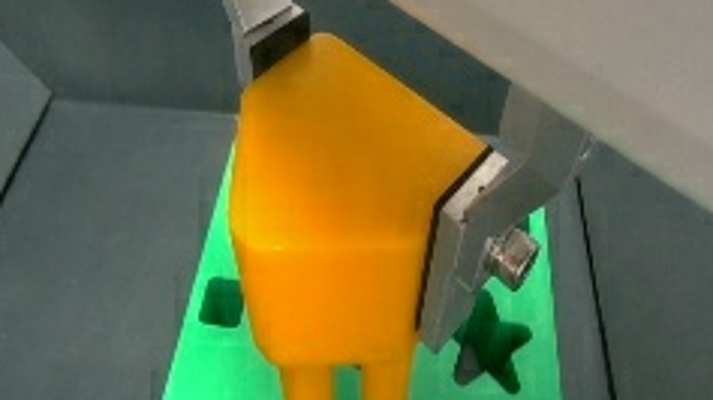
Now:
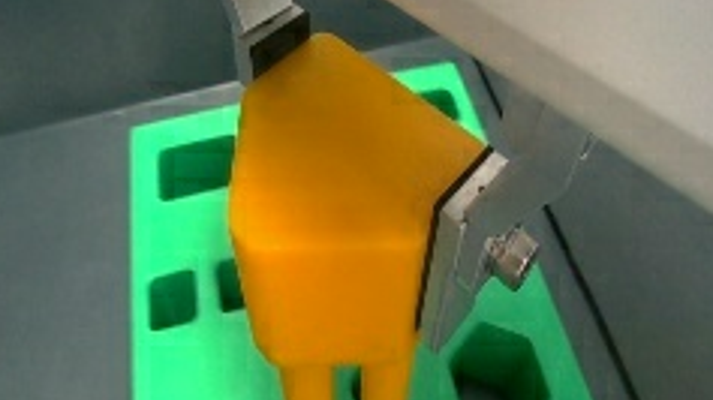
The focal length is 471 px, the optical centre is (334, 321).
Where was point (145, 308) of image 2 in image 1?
[200, 300]
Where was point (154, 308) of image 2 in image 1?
[209, 304]
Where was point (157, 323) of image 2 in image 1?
[208, 318]
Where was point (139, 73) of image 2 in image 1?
hidden
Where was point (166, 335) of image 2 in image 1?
[210, 330]
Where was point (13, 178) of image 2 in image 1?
[140, 144]
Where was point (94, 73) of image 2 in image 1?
[222, 78]
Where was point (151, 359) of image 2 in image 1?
[193, 345]
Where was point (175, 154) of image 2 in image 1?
hidden
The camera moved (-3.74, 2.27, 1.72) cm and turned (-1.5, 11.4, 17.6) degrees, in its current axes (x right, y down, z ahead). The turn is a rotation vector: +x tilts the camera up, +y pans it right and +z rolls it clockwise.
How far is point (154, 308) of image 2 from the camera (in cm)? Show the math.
In image 1: (209, 304)
Lens distortion: small
Without the rotation = (209, 304) rotated by (1.5, -11.4, -17.6) degrees = (102, 347)
Parallax in x = 102 − 154 = -52 px
Pixels from centre = 102 − 334 = -232 px
Depth = (focal length × move right − pixels from centre × move ahead) / parallax = (471 × (-3.74) − (-232) × 1.72) / (-52) = (-1761.54 − (-399.04)) / (-52) = -1362.5 / (-52) = 26.2 cm
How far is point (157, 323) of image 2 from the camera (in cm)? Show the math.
In image 1: (208, 318)
Lens distortion: small
Without the rotation = (208, 318) rotated by (1.5, -11.4, -17.6) degrees = (106, 361)
Parallax in x = 106 − 157 = -51 px
Pixels from centre = 106 − 334 = -228 px
Depth = (focal length × move right − pixels from centre × move ahead) / parallax = (471 × (-3.74) − (-228) × 1.72) / (-51) = (-1761.54 − (-392.16)) / (-51) = -1369.38 / (-51) = 26.9 cm
